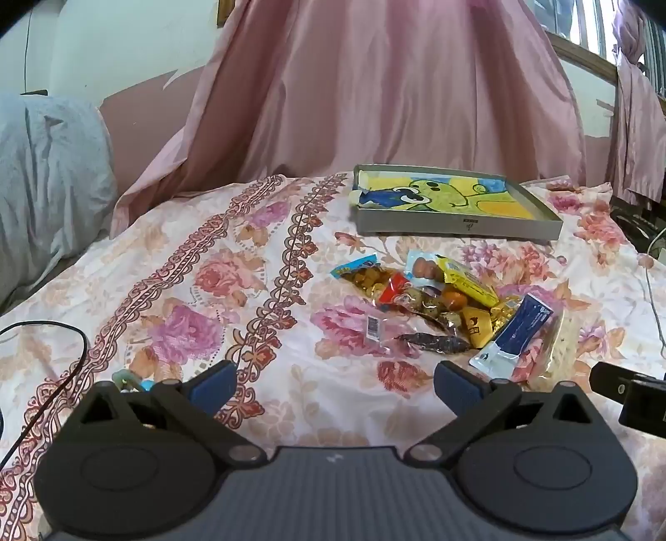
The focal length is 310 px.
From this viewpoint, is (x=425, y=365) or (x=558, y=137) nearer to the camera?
(x=425, y=365)

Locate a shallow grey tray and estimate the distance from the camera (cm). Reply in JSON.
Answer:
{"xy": [453, 224], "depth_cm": 42.5}

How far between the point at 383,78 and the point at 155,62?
2.452 ft

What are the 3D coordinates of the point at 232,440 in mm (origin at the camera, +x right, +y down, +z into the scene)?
(-24, 35, 62)

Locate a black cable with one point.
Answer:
[86, 347]

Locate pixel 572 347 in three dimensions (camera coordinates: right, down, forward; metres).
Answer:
(0.259, 0.065, 0.260)

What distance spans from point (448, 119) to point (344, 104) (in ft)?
0.91

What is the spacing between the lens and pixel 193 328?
283 mm

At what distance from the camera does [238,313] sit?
0.33 m

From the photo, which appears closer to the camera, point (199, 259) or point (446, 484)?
point (446, 484)

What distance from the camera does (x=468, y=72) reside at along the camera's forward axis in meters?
0.59

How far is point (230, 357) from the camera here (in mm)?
257

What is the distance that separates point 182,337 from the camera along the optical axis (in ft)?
0.88

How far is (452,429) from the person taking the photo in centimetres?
6.6

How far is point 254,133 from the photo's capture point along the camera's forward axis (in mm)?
702

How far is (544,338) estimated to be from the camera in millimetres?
289

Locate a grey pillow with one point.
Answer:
[45,174]

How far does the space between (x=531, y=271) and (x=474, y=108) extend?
504mm

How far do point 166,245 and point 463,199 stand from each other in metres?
0.55

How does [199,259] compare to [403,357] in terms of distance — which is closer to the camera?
[403,357]
